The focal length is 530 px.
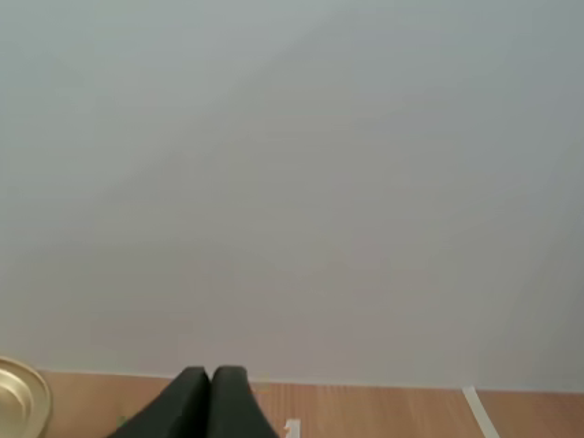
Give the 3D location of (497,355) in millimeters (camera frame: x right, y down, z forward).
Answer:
(190, 127, 493)

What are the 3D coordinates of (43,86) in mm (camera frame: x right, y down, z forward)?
(-210, -111, 445)

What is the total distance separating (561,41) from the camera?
426mm

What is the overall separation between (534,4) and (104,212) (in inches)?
15.41

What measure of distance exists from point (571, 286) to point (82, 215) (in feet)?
1.447

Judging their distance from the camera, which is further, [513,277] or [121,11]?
[513,277]

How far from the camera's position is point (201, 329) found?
0.498 meters

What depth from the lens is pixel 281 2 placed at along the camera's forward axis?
42.4 cm

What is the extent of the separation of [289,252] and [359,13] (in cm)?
20.5

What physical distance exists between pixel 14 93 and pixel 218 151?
0.180 meters

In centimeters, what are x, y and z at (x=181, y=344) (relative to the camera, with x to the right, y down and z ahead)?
(-10.7, 12.0, 50.3)

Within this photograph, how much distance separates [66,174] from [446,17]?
1.125ft

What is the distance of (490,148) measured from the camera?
17.68 inches

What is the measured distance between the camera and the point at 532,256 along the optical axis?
0.470m

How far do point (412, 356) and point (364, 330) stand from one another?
0.052 meters

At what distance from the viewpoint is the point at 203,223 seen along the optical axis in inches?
18.61

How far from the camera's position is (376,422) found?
0.449m

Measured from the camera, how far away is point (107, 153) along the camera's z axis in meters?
0.460

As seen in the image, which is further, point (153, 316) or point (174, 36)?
point (153, 316)

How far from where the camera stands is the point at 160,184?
46.5 centimetres

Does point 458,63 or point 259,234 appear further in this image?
point 259,234
